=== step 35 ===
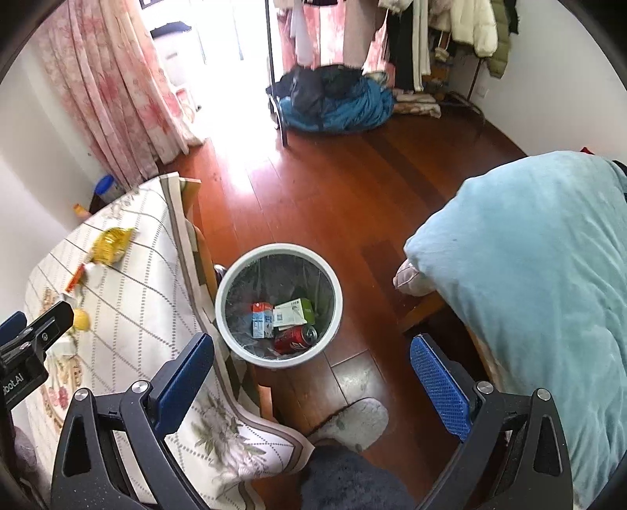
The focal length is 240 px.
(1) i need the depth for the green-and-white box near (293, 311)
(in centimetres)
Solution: 60.1
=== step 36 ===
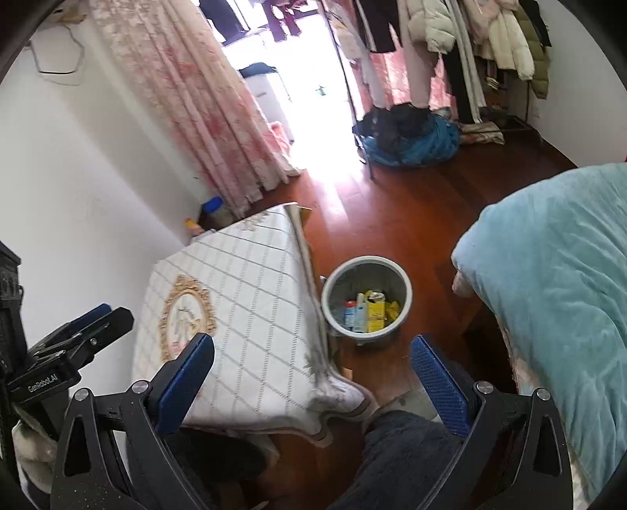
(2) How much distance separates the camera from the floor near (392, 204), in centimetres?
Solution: 115.2
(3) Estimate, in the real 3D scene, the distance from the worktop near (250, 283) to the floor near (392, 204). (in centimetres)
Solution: 88.1
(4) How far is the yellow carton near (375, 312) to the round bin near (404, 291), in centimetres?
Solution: 15.2
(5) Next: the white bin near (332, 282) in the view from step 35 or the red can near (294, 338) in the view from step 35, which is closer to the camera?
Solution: white bin
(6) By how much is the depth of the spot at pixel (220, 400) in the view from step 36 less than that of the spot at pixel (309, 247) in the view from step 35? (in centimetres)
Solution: 39.6
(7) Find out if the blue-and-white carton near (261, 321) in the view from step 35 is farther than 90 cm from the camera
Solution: No.
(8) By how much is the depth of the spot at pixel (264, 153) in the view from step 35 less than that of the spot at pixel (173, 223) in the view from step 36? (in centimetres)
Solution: 22.6
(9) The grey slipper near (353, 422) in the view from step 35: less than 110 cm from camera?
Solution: Yes.
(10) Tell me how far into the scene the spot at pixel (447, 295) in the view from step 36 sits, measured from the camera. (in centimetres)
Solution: 80.8
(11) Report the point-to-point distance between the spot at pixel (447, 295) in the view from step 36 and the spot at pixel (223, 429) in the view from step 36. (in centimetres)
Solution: 84.4
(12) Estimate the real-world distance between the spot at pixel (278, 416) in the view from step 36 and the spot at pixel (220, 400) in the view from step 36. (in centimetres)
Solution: 13.5
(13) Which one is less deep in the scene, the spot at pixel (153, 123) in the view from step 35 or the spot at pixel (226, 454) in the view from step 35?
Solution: spot at pixel (226, 454) in the view from step 35
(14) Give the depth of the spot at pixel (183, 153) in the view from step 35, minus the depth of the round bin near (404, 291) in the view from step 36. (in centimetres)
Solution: 51.4
